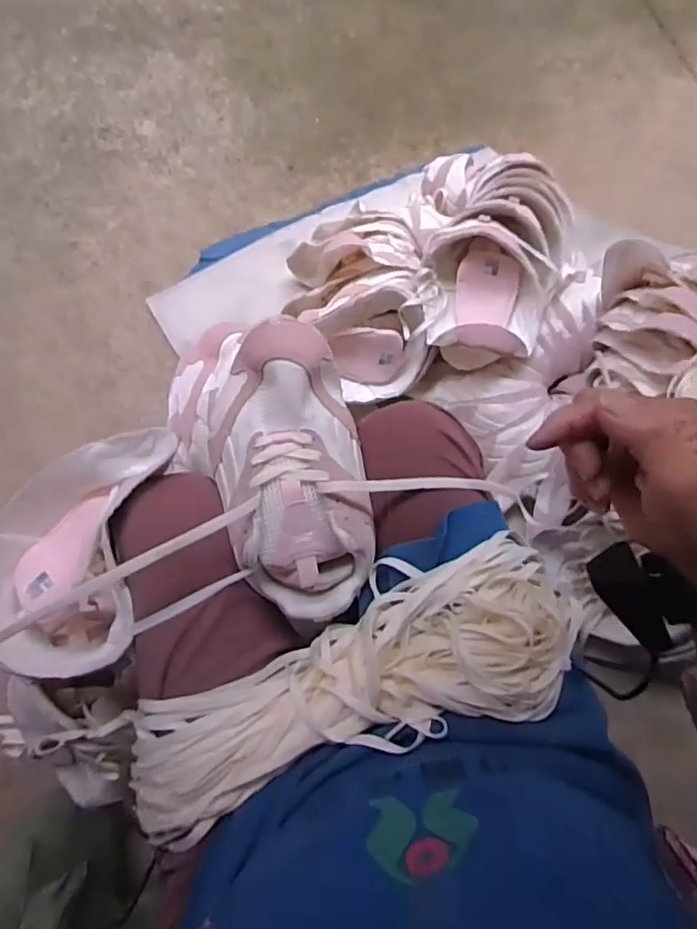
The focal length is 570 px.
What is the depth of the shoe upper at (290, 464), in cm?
47.3
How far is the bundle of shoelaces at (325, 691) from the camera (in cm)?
44.7
